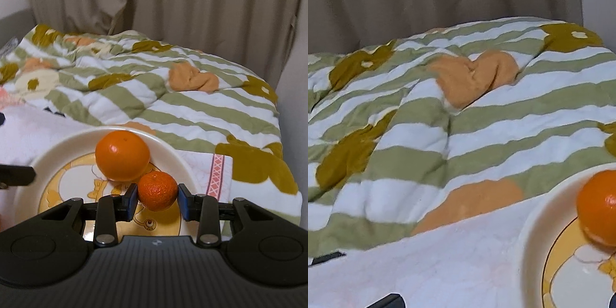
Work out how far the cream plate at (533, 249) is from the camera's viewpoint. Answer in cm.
20.7

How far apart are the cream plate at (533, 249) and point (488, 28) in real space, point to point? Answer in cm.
97.7

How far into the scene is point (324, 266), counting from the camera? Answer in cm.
29.0

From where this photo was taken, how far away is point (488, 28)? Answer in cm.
104.9

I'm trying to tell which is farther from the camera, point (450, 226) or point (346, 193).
point (346, 193)

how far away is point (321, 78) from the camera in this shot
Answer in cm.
94.1

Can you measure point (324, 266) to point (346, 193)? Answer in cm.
24.3

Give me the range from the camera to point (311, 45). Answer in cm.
113.4

